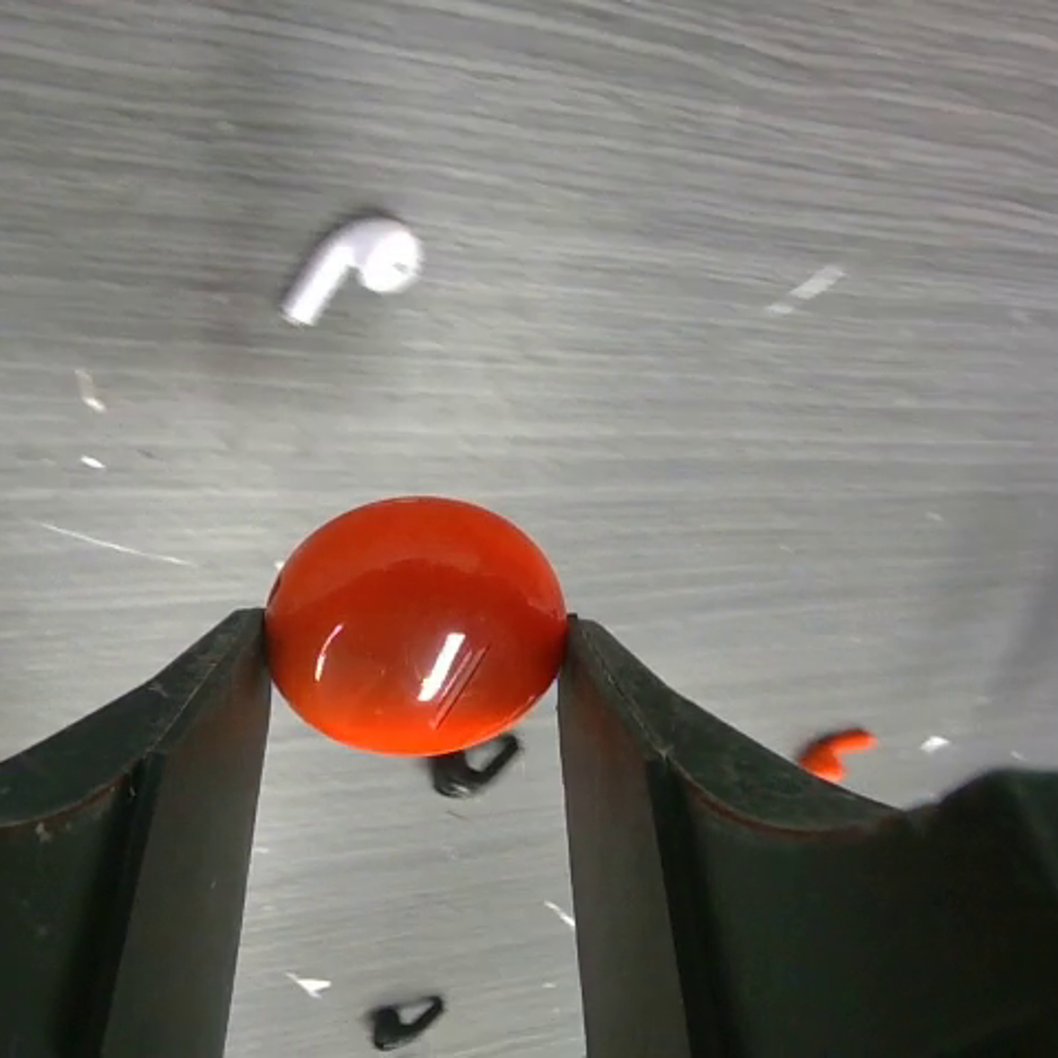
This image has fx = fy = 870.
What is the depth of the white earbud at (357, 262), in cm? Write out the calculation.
Real size ≈ 3.0 cm
Opposite edges: (290, 289), (417, 240)
Apparent size = √((417 − 290)² + (289 − 240)²) = 136 px
Depth = focal length × real size ÷ apparent size = 870 × 3.0 ÷ 136 = 19.2 cm
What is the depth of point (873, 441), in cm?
27.0
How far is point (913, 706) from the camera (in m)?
0.353
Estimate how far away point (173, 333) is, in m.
0.190
